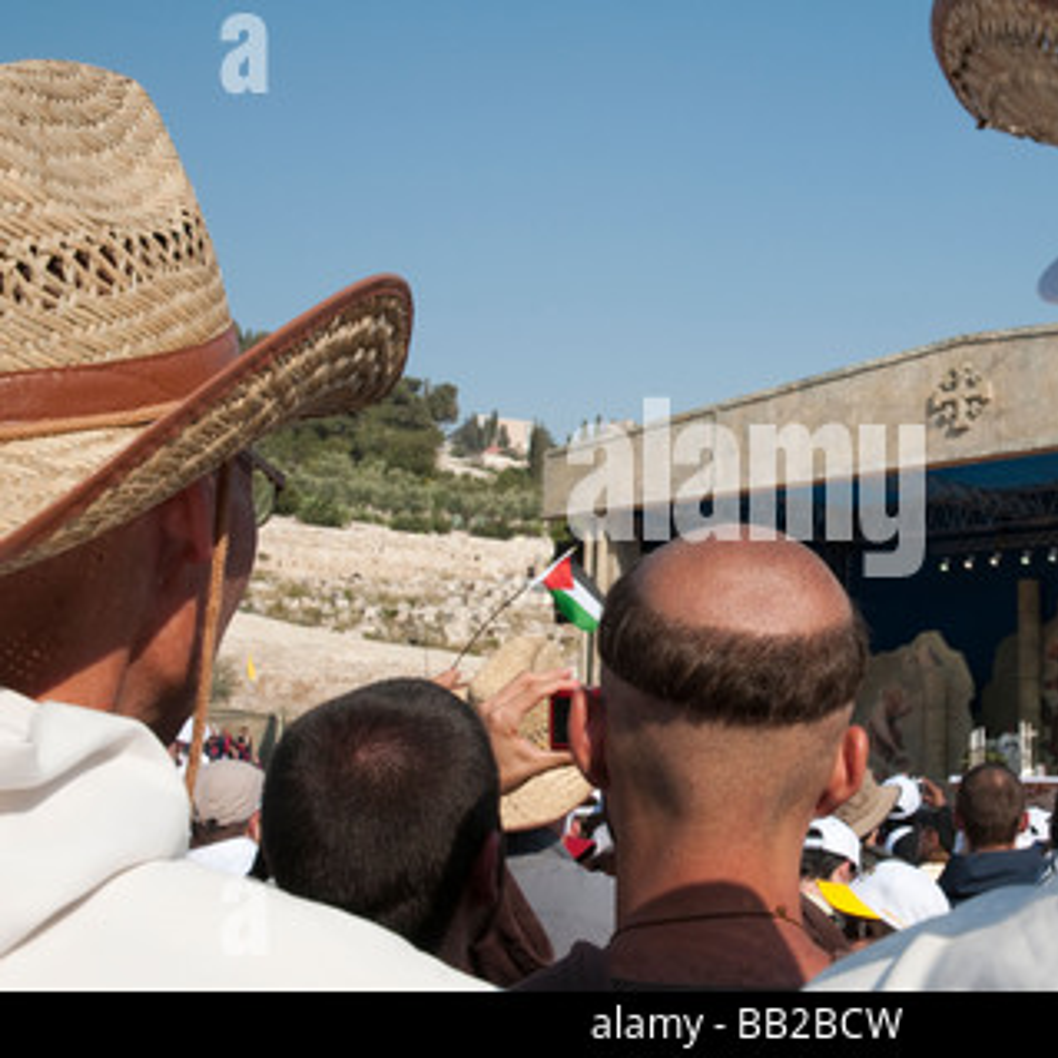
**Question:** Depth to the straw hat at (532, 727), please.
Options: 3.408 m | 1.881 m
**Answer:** 3.408 m

